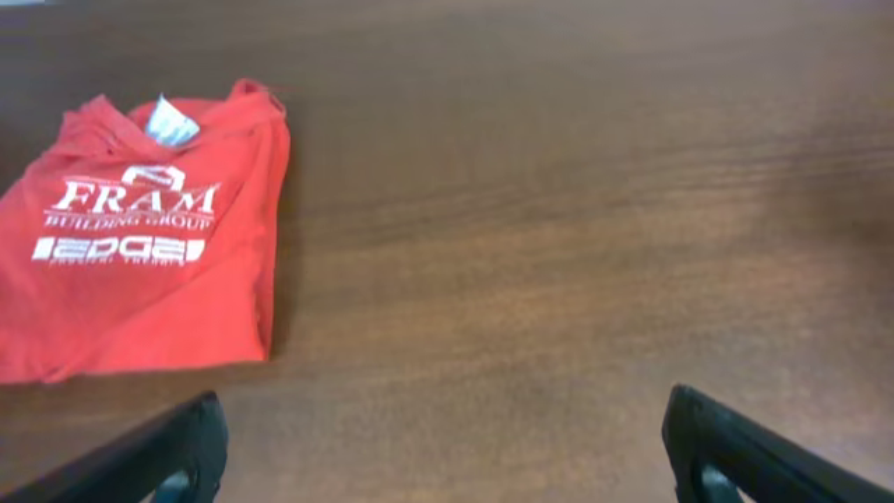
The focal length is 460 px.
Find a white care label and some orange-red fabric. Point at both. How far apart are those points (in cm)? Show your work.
White care label: at (172, 127), depth ≈ 33.2 cm
Orange-red fabric: at (137, 218), depth ≈ 29.3 cm
Difference in the image plane ≈ 7.0 cm
Depth difference = 33.2 − 29.3 = 3.9 cm
Total distance = √(difference in the image plane² + depth difference²) = √(7.0² + 3.9²) = 8.0 cm
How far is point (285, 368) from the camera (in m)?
0.280
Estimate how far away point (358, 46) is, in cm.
45.3
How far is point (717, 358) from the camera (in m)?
0.270
